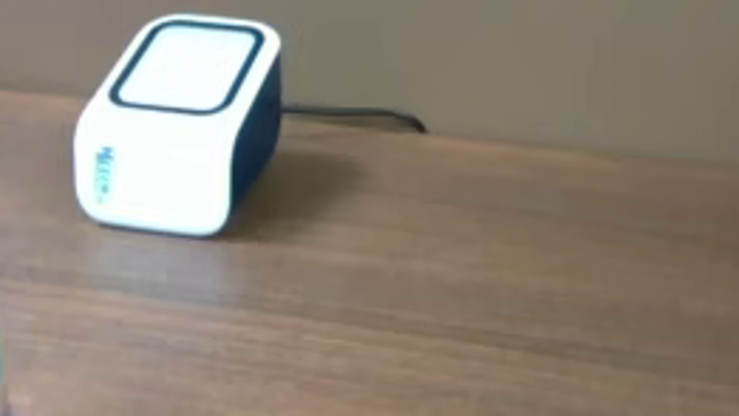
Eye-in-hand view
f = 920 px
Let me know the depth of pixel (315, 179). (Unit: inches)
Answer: Its depth is about 22.9 in.
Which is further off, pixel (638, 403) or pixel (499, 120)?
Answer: Pixel (499, 120) is farther.
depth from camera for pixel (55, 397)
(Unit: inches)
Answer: Roughly 15.8 in from the viewpoint.
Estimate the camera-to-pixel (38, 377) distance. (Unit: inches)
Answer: The depth is 16.3 in.
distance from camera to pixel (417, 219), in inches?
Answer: That's 21.1 in.
